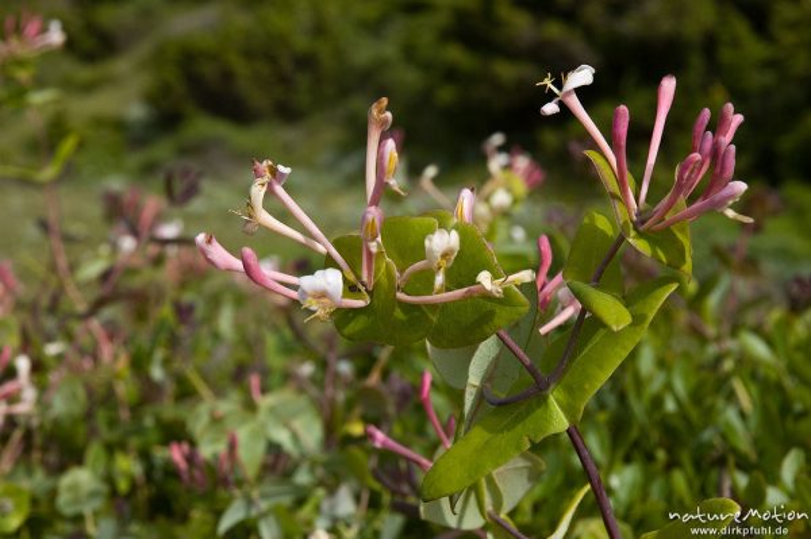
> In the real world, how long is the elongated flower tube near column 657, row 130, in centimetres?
4.0
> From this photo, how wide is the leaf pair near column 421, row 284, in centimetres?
3.7
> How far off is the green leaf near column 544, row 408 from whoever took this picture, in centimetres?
43.8
